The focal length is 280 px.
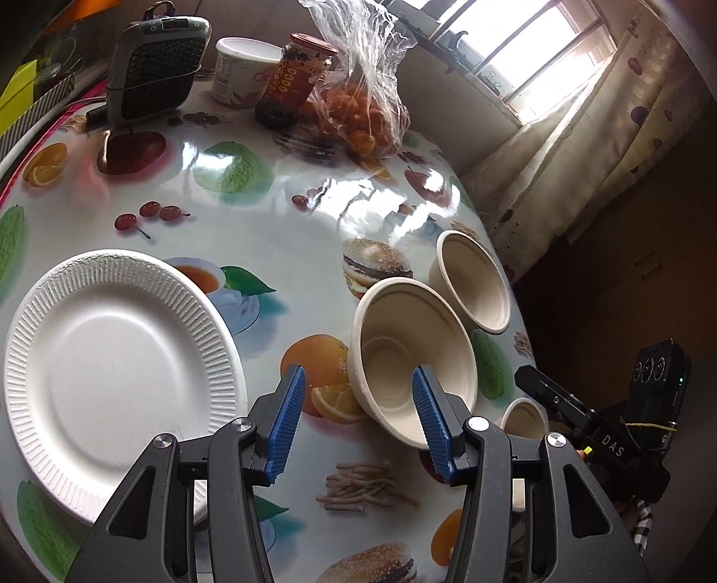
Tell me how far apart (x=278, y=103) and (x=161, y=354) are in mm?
317

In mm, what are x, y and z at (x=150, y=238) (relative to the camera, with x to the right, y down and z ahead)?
(-164, -50, 170)

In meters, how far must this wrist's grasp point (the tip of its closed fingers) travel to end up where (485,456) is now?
0.079

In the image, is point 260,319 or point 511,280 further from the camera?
point 511,280

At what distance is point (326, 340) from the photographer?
218 mm

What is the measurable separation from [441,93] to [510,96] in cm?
23.0

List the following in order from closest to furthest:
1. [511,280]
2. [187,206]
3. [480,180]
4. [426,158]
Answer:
[187,206]
[426,158]
[511,280]
[480,180]

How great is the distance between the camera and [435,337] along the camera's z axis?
0.791 ft

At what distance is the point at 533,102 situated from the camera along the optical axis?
0.523m

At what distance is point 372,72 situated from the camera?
0.312 metres

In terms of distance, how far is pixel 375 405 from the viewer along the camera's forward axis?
14.9 centimetres

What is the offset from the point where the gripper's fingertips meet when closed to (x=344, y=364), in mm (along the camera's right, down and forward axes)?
(-9, 16, 86)

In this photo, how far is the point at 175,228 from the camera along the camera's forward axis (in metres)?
0.186

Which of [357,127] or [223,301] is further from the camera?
[357,127]

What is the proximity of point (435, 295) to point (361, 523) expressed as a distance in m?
0.199

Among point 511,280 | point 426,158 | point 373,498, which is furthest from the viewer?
point 511,280

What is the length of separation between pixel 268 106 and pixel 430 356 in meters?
0.356

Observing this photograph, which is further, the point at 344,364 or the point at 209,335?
the point at 344,364

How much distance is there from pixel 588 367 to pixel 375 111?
1030 mm

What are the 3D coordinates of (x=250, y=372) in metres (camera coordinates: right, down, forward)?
(-0.073, 0.049, 0.176)

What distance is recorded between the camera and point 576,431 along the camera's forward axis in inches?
4.62

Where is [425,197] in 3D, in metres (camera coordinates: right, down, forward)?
(0.113, -0.172, 0.423)

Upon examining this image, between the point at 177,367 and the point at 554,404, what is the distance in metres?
0.250

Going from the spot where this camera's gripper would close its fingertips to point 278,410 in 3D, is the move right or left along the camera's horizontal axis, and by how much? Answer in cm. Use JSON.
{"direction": "left", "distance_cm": 2.6}

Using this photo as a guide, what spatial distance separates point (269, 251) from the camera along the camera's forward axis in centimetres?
22.6

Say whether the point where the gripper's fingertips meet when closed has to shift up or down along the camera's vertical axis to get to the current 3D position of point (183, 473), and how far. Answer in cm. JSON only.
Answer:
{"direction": "down", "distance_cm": 1.7}

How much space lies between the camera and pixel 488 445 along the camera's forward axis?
65 mm
